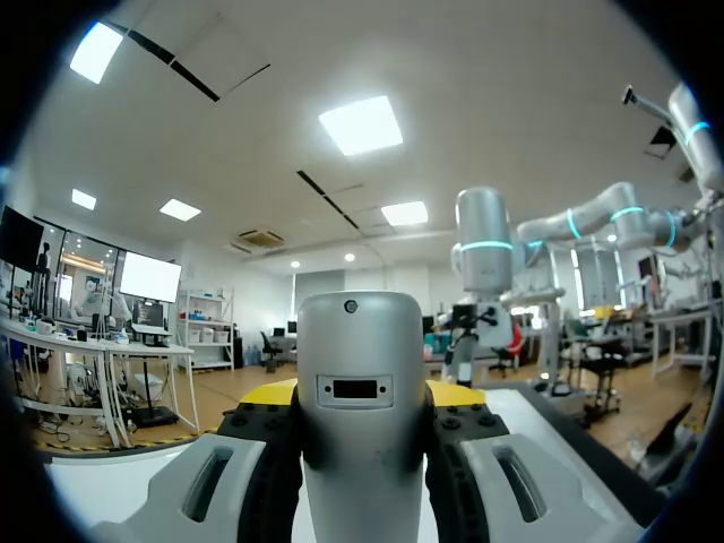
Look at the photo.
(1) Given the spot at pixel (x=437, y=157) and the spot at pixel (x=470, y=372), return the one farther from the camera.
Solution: spot at pixel (x=437, y=157)
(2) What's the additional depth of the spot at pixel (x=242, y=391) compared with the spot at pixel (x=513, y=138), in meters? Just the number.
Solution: 1.05
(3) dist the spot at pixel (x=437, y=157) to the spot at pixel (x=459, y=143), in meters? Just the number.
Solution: 0.33
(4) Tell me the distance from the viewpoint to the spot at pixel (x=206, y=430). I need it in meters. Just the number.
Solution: 1.43
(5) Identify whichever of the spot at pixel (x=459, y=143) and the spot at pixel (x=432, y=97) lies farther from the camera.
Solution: spot at pixel (x=459, y=143)
